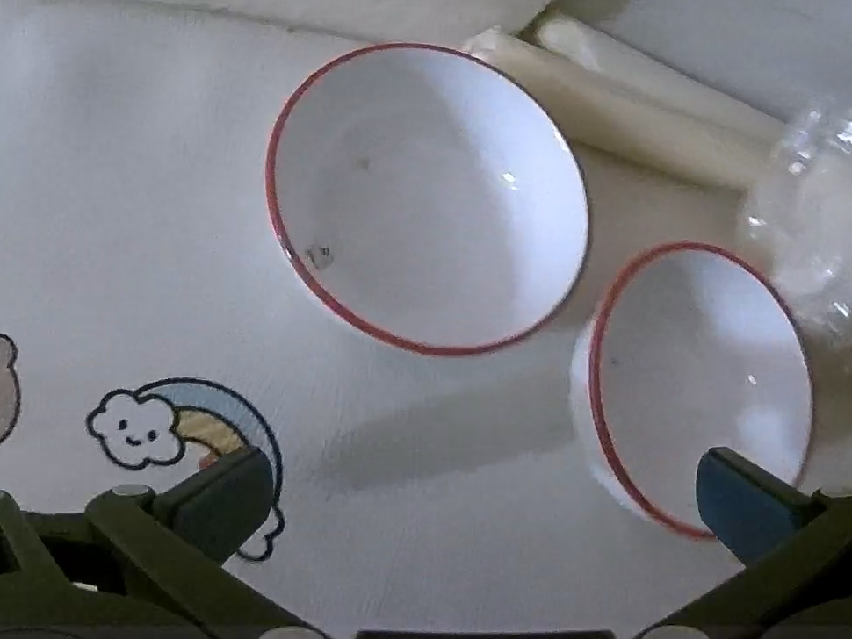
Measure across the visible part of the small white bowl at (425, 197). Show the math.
Real size ≈ 9.0 cm
Edges: (293, 93), (559, 306)
Size in the image = √((559 − 293)² + (306 − 93)²) = 341 px
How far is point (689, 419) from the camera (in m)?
0.21
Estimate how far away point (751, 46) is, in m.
0.23
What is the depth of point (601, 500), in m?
0.20
